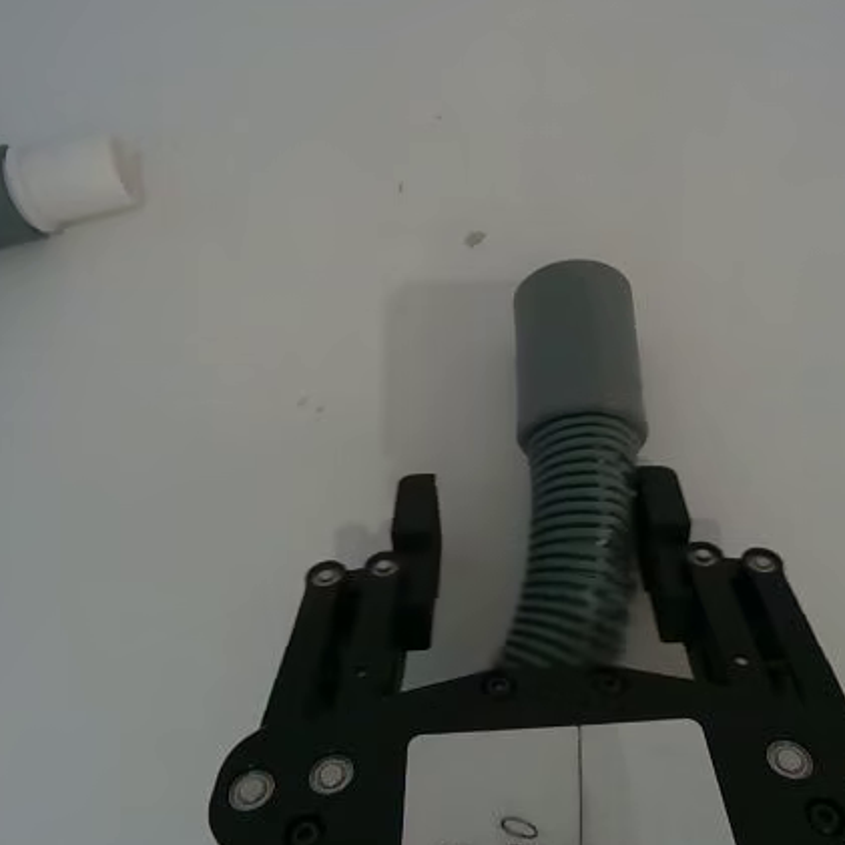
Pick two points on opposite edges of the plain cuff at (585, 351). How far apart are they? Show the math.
Real size ≈ 2.7 cm
Edges: (516, 354), (637, 350)
Apparent size = √((637 − 516)² + (354 − 350)²) = 121 px
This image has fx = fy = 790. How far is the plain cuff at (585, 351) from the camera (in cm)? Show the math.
Depth = focal length × real size / apparent size = 790 × 2.7 / 121 = 17.6 cm
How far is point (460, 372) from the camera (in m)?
0.19
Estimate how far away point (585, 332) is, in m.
0.17
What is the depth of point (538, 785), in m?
0.10
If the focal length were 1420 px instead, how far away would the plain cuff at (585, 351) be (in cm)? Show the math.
Depth = focal length × real size / apparent size = 1420 × 2.7 / 121 = 31.7 cm
